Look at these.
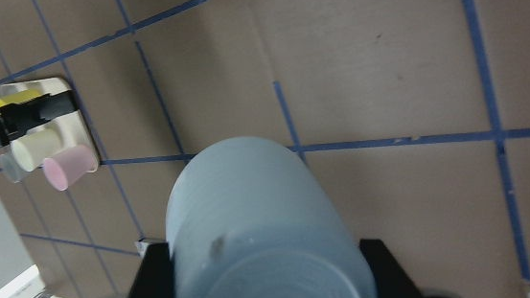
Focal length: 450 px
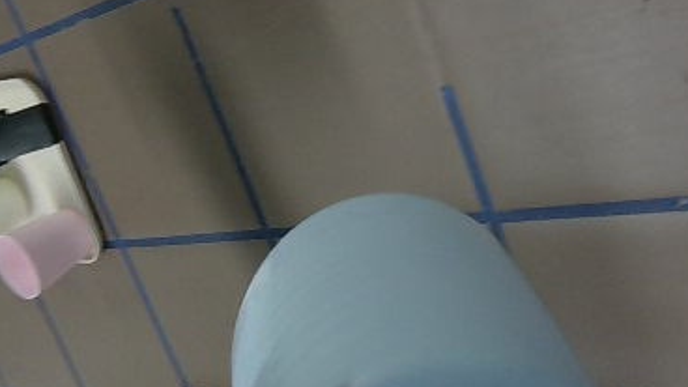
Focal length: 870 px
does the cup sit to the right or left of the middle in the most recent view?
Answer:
left
